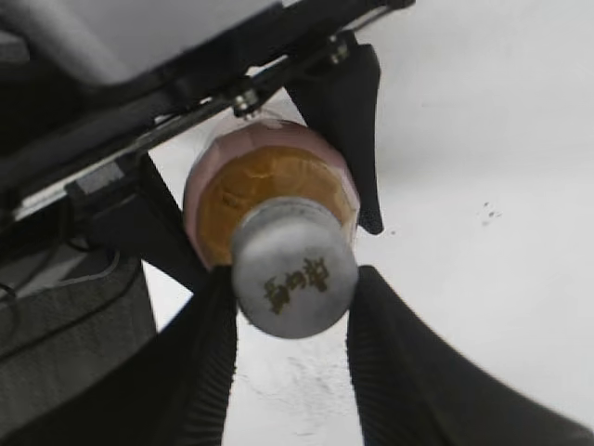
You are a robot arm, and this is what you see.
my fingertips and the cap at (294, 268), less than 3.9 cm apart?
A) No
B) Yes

B

